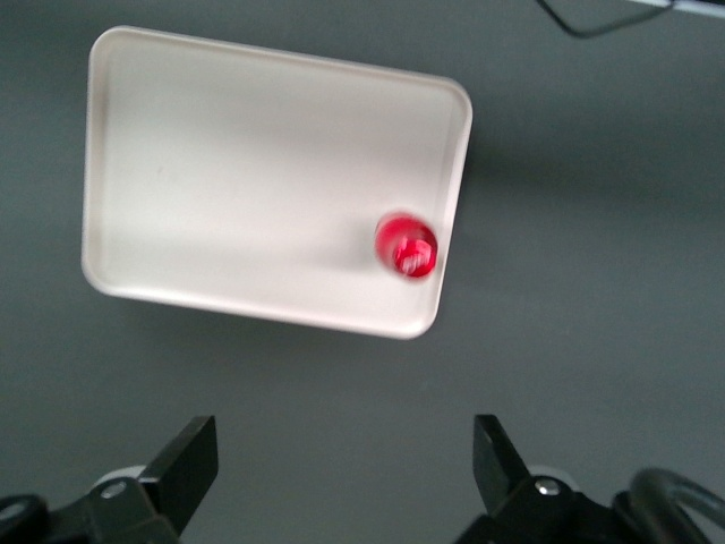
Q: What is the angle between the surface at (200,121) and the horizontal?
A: 1°
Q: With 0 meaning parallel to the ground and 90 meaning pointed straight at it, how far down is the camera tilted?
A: 80°
